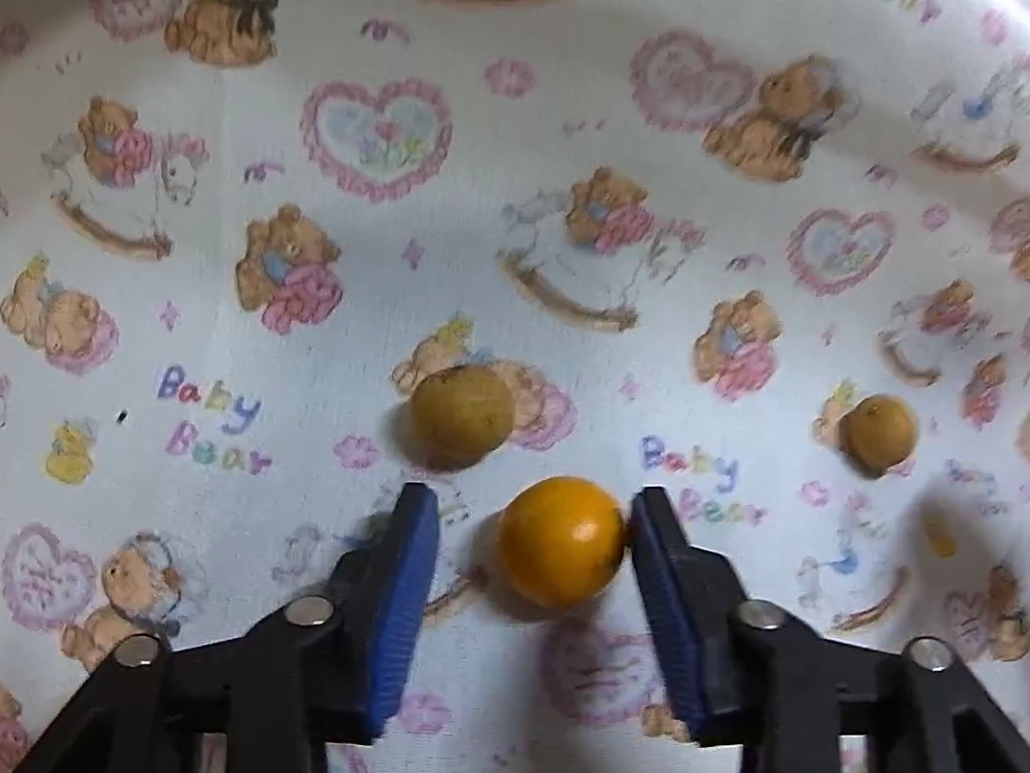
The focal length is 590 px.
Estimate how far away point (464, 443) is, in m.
0.134
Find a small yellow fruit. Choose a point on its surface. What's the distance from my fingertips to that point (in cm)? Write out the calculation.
Where the fingertips would meet: at (526, 502), depth: about 13.1 cm
Small yellow fruit: at (560, 532), depth: about 11.4 cm
Ahead = object depth - fingertip depth = 11.4 - 13.1 = -1.7 cm
Right of the fingertips: about 0.7 cm
Down from the fingertips: about 0.2 cm
Distance = sqrt(ahead^2 + right^2 + down^2) = sqrt((-1.7)^2 + 0.7^2 + 0.2^2) = 1.8 cm
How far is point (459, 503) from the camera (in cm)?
13.8
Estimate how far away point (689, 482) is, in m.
0.157
